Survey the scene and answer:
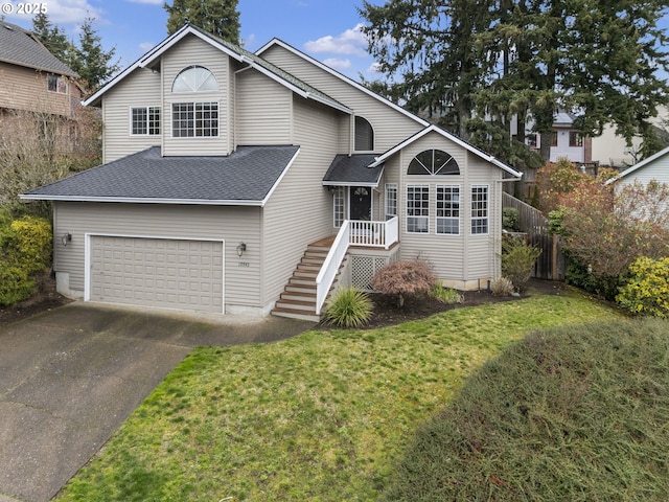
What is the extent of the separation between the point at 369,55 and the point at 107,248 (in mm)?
21546

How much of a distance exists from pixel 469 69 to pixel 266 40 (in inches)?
546

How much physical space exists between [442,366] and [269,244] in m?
5.46

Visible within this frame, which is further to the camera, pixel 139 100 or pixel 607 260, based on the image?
pixel 139 100

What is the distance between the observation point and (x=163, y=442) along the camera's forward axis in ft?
21.6

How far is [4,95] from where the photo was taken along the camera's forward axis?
75.9 ft

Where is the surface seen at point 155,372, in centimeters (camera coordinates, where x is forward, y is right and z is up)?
(855, -351, -239)

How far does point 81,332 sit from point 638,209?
16.3 m

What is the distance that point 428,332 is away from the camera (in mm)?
10992

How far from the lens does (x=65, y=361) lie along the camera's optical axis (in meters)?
8.92

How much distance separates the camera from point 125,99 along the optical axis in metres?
15.6

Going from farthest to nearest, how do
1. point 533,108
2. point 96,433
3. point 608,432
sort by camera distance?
point 533,108, point 96,433, point 608,432

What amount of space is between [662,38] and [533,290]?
54.0 feet

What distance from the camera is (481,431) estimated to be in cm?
445

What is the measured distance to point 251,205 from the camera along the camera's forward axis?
10938 mm

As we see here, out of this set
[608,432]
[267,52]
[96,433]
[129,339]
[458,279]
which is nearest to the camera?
[608,432]

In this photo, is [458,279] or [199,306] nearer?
[199,306]

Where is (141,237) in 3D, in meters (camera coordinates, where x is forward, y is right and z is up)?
(12.42, -5.48, 0.37)

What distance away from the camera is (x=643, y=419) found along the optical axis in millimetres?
4242

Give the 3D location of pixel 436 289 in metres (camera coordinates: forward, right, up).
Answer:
(14.19, 3.31, -1.24)

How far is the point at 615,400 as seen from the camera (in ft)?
14.6

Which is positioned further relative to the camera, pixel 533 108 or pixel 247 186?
pixel 533 108

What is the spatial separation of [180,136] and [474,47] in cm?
1677
